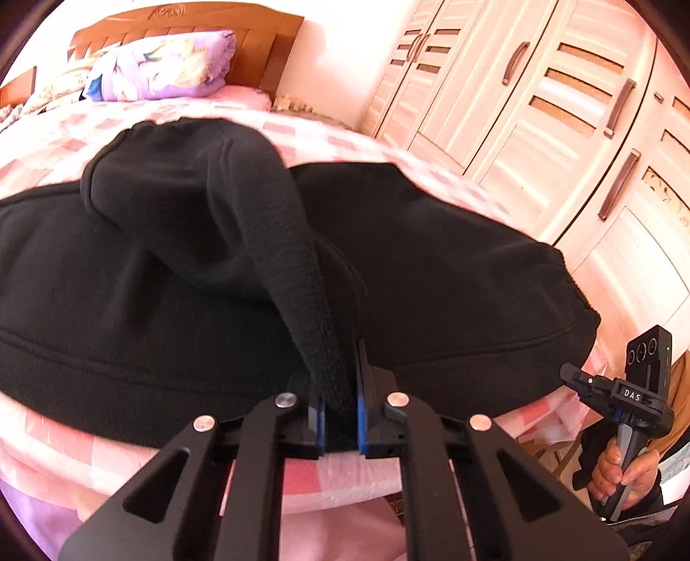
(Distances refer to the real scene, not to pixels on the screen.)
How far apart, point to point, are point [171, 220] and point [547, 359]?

32.4 centimeters

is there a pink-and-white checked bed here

Yes

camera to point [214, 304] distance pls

13.1 centimeters

